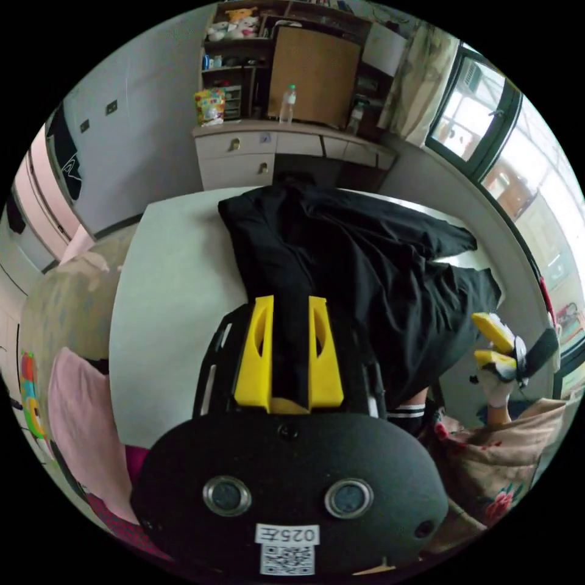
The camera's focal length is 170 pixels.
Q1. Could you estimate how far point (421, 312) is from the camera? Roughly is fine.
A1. The camera is separated from point (421, 312) by 217 mm.

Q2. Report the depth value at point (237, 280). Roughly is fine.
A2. Measured from the camera, point (237, 280) is 207 mm away.

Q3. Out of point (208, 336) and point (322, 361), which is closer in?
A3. Comparing point (208, 336) and point (322, 361), the smaller distance from the camera belongs to point (322, 361).

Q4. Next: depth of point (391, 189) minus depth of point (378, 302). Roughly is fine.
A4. The distance from the camera to point (391, 189) exceeds that to point (378, 302) by 822 mm.

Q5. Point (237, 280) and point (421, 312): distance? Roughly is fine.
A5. The vector from point (237, 280) to point (421, 312) has a length of 268 mm.

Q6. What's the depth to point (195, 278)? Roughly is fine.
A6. From where the picture was taken, point (195, 278) is about 198 mm away.

